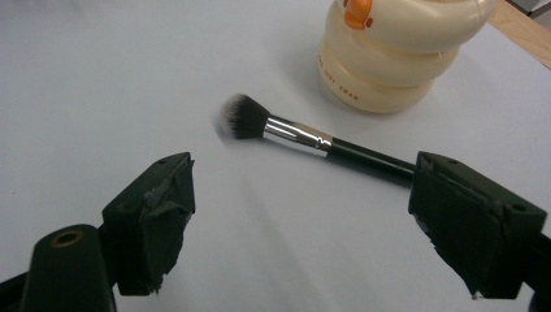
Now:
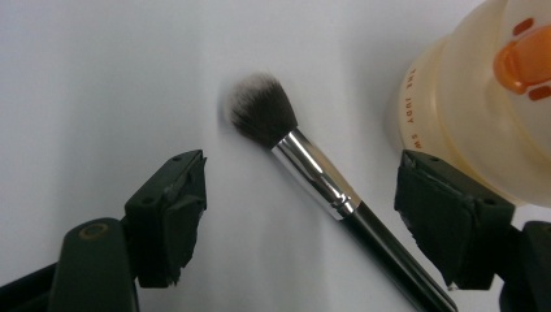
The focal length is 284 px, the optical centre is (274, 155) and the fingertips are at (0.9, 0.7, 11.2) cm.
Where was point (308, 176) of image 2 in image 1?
[292, 138]
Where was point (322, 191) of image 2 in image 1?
[306, 143]
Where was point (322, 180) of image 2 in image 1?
[302, 133]
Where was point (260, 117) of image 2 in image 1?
[246, 116]
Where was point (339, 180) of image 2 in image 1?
[313, 130]
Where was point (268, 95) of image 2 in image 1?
[245, 102]
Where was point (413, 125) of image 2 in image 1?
[337, 82]
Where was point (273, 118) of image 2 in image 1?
[254, 114]
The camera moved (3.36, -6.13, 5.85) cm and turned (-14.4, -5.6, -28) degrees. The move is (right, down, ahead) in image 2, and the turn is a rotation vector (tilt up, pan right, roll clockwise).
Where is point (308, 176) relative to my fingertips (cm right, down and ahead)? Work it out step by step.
In image 1: (292, 138)
Lens distortion: small
With the camera's turn undone = (292, 138) rotated by (14.4, 5.6, 28) degrees = (345, 84)
Disparity in y = 84 - 176 = -92 px
Pixels from centre = 84 - 155 = -71 px
Depth = (focal length × move down - pixels from centre × move ahead) / disparity = (284 × (-6.13) - (-71) × 5.85) / (-92) = (-1740.92 - (-415.35)) / (-92) = -1325.57 / (-92) = 14.4 cm
Right of the camera = (x - centre x) × depth / focal length = (308 - 274) × 14.4 / 284 = 1.7 cm
Down from the camera = (y - centre y) × depth / focal length = (176 - 155) × 14.4 / 284 = 1.1 cm
Offset = (right, down, depth) - fingertips = (1.7, 1.1, 14.4) - (0.9, 0.7, 11.2) = (0.8, 0.4, 3.2) cm
Would the fingertips close on that exact spot? no
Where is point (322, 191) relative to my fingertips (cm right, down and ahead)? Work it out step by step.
In image 1: (306, 143)
Lens distortion: small
With the camera's turn undone = (306, 143) rotated by (14.4, 5.6, 28) degrees = (355, 96)
Disparity in y = 96 - 191 = -95 px
Pixels from centre = 96 - 155 = -59 px
Depth = (focal length × move down - pixels from centre × move ahead) / disparity = (284 × (-6.13) - (-59) × 5.85) / (-95) = (-1740.92 - (-345.15)) / (-95) = -1395.77 / (-95) = 14.7 cm
Right of the camera = (x - centre x) × depth / focal length = (322 - 274) × 14.7 / 284 = 2.5 cm
Down from the camera = (y - centre y) × depth / focal length = (191 - 155) × 14.7 / 284 = 1.9 cm
Offset = (right, down, depth) - fingertips = (2.5, 1.9, 14.7) - (0.9, 0.7, 11.2) = (1.6, 1.2, 3.5) cm
Would the fingertips close on that exact spot? no
